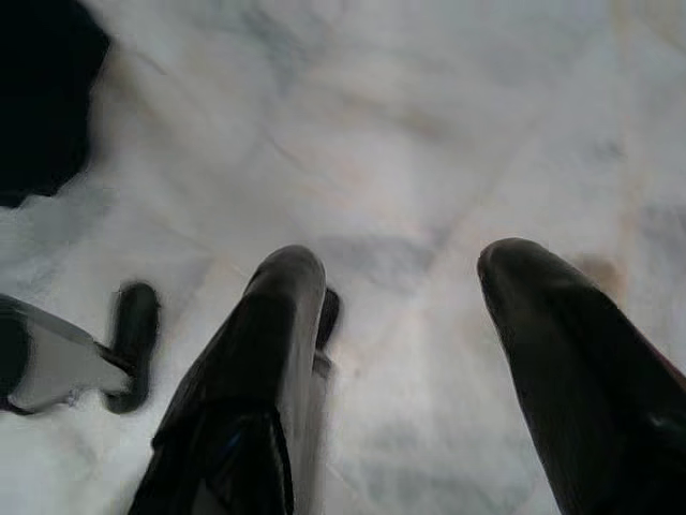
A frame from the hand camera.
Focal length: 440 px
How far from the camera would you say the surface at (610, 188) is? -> The surface at (610, 188) sits about 61.3 cm away.
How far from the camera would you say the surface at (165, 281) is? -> The surface at (165, 281) sits about 63.8 cm away.
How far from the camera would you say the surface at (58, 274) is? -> The surface at (58, 274) sits about 64.6 cm away.
